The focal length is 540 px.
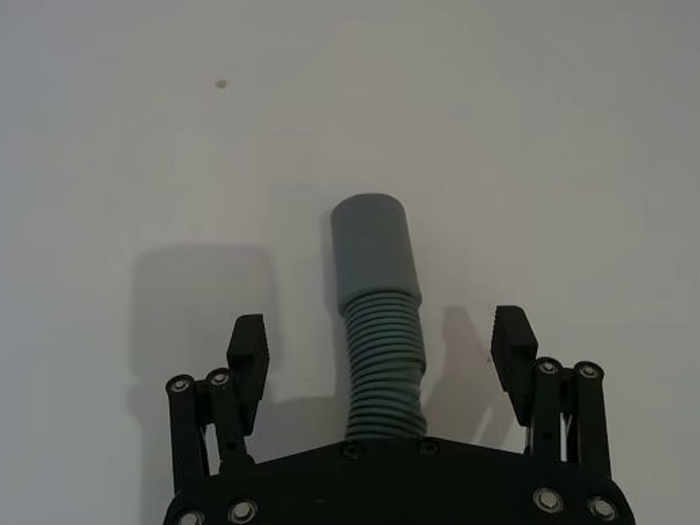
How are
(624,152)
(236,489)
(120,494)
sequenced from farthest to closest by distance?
(624,152)
(120,494)
(236,489)

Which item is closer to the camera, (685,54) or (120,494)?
(120,494)

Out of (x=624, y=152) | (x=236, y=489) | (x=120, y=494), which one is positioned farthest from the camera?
(x=624, y=152)

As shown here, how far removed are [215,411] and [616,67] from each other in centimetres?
24.9

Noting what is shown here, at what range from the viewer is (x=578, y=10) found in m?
0.28

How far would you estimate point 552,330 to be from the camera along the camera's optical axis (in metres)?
0.20

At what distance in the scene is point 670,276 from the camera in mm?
208

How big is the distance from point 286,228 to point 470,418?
0.10 metres

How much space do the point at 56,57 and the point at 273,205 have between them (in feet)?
0.42

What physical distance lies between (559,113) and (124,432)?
0.22m

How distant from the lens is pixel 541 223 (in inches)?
8.55

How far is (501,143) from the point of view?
234 mm

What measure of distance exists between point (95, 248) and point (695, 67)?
0.29 metres

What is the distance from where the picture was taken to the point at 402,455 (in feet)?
0.38

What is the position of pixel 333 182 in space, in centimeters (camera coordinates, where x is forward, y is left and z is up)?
(21.7, 0.7, 3.2)

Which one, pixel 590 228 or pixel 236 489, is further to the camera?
pixel 590 228

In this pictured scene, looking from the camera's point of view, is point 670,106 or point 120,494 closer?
point 120,494

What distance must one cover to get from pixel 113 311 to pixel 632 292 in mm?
194

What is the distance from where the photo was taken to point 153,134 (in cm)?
22.0

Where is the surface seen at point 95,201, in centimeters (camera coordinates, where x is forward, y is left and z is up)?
(20.4, 9.7, 2.3)

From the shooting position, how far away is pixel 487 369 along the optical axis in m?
0.19

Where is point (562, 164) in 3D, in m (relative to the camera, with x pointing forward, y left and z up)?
(0.231, -0.093, 0.043)

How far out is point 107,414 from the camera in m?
0.17
